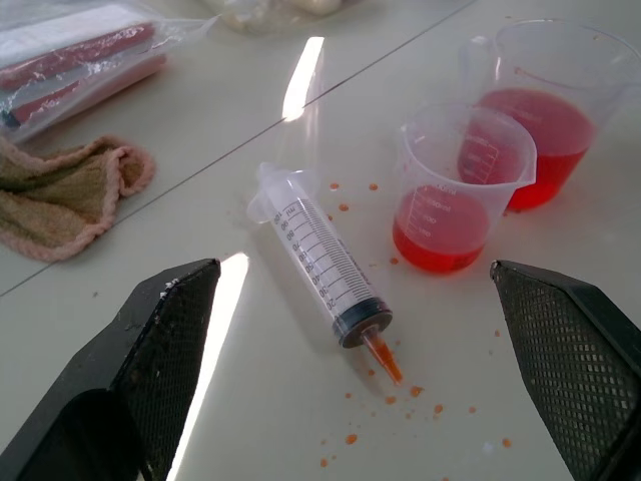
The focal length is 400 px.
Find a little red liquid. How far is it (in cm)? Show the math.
Position in the image: (439, 229)
Opposite edges: (395, 215), (483, 244)
Size in pixels = √((483 − 395)² + (244 − 215)²) = 93 px
Physical size ≈ 6.1 cm
Depth = focal length × physical size / size in pixels = 400 × 6.1 / 93 = 26.2 cm
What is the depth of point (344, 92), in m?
0.417
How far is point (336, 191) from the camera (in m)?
0.326
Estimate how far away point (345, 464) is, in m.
0.204
